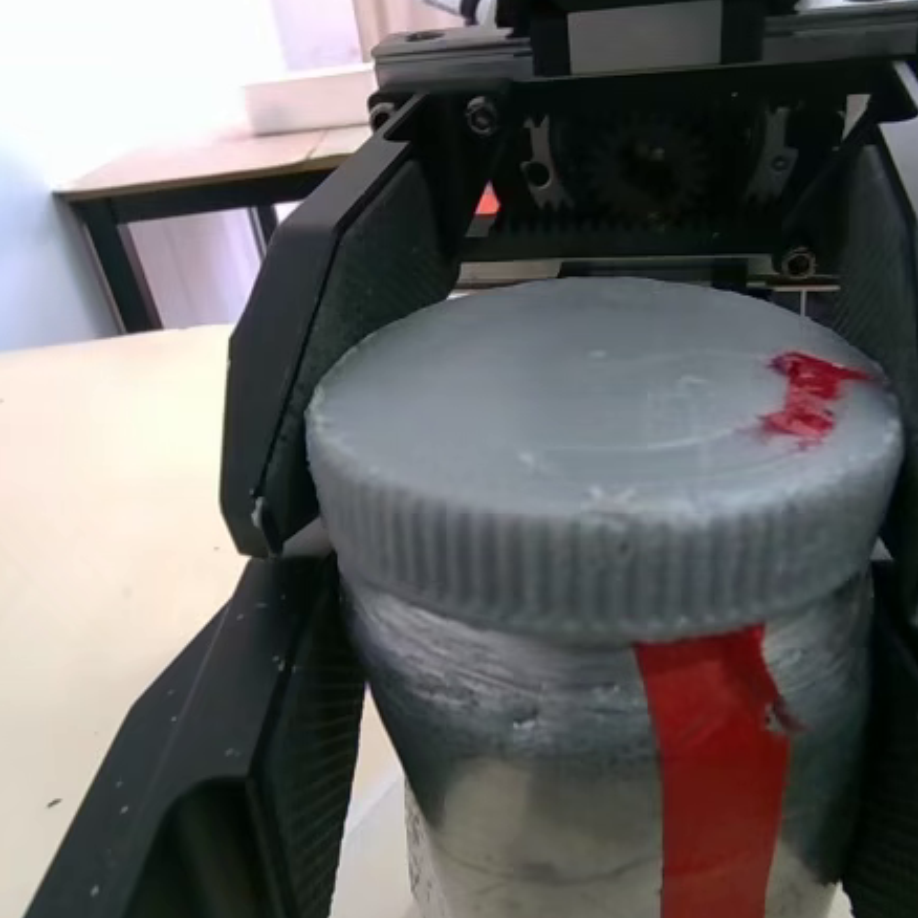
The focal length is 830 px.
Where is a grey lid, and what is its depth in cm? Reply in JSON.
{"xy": [598, 449], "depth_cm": 6.1}
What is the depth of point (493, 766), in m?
0.065
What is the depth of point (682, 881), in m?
0.067
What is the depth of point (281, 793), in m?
0.063
